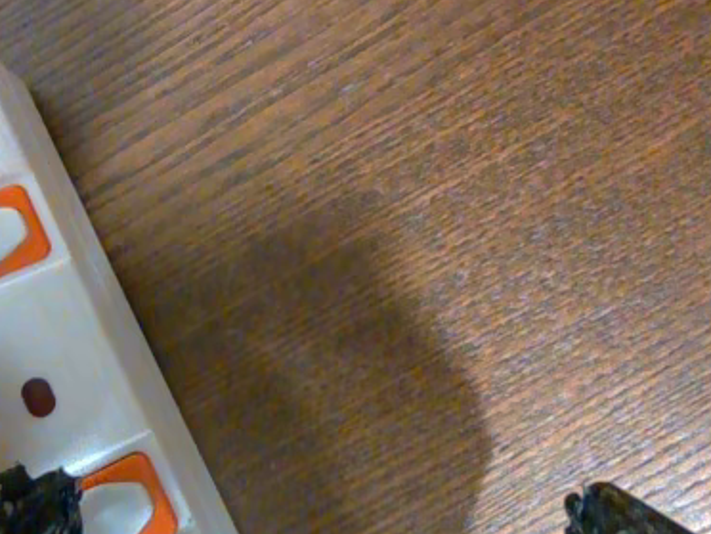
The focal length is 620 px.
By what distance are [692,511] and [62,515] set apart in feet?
0.364

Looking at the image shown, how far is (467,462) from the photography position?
12.2 cm

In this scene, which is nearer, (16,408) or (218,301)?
(16,408)

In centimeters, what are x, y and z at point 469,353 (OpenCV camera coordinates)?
(2.3, 1.7, 12.5)

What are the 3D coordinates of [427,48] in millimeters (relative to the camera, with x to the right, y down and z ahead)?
(15, -47, 135)

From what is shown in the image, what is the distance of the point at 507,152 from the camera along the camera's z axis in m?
0.130

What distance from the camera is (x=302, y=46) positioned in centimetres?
13.7

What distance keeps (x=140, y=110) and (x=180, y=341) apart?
53mm

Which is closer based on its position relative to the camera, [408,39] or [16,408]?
[16,408]

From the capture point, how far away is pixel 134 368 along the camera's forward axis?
0.367 ft

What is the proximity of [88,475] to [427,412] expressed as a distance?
6.3 centimetres

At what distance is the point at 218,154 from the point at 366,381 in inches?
2.29

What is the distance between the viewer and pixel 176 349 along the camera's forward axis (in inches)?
5.06

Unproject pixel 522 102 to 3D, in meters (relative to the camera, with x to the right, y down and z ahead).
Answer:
(0.035, -0.034, 0.132)

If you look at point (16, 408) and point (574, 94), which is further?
point (574, 94)

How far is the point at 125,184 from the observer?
0.442 ft

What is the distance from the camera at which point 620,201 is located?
127mm

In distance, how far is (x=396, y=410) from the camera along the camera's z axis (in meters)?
0.124

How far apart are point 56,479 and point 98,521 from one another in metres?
0.015

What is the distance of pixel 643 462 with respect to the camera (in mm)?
120

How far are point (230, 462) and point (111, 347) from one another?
3.5 cm
